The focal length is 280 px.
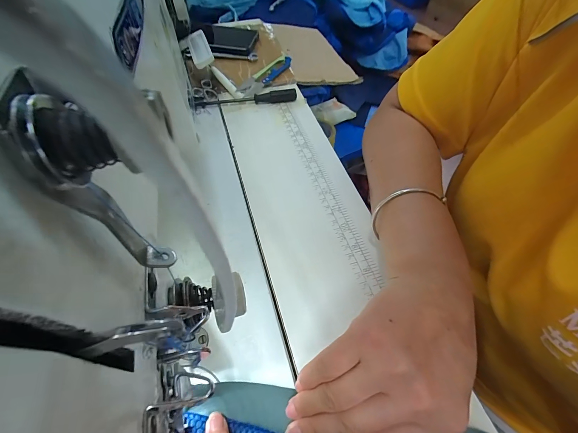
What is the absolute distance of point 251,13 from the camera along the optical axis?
2.535 ft

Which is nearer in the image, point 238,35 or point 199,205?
point 199,205

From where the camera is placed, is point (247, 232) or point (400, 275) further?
point (247, 232)

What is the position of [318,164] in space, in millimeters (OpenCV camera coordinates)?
(36, -63, 336)

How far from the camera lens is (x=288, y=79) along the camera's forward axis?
1.423 feet

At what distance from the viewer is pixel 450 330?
0.550 feet

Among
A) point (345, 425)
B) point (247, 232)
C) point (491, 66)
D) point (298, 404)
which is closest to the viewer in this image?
point (345, 425)

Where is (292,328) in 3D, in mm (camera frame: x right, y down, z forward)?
(3, 94, 233)

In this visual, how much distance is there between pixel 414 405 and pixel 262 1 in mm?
897

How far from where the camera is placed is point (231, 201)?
308 mm

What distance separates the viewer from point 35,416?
0.56 meters

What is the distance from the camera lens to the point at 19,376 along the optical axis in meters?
0.57

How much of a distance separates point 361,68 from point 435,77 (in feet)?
2.14

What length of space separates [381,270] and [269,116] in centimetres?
25.7

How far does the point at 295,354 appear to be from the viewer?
0.721ft

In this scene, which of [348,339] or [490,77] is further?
[490,77]

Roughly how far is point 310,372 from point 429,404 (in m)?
0.07

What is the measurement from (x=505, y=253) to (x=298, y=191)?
19.5 centimetres

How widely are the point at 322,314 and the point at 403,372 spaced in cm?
9.6

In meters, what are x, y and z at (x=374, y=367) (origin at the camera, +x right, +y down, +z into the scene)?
(0.047, 0.084, 0.154)

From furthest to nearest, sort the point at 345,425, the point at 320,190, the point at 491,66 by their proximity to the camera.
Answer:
the point at 320,190 > the point at 491,66 > the point at 345,425

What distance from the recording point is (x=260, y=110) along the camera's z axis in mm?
394

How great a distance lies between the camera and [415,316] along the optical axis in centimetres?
16.7
